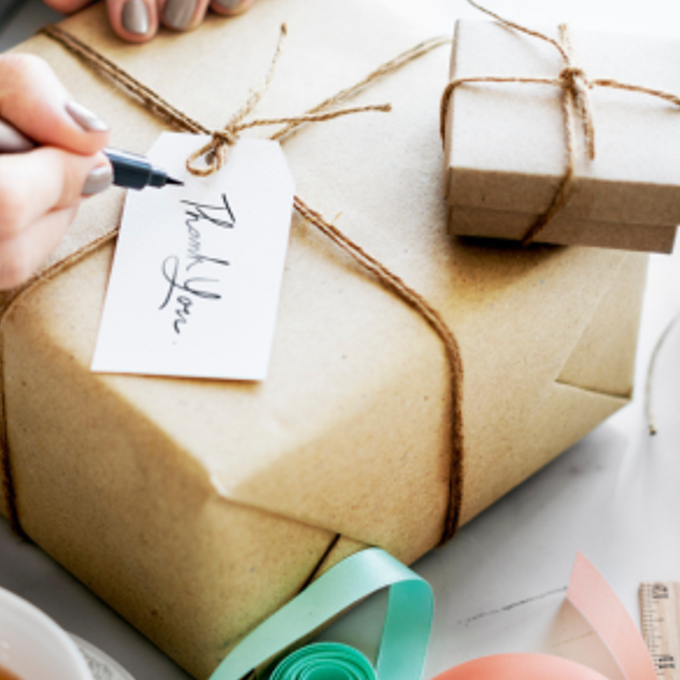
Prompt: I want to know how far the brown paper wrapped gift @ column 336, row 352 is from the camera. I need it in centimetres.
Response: 46.8 cm

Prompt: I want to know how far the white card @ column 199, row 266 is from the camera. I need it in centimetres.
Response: 48.7 cm

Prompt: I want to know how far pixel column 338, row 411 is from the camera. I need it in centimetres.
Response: 45.9 cm

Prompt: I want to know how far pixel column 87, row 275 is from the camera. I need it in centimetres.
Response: 48.3 cm

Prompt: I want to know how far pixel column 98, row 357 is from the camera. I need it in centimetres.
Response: 46.2 cm

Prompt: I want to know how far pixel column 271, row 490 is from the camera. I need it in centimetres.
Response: 45.0 cm

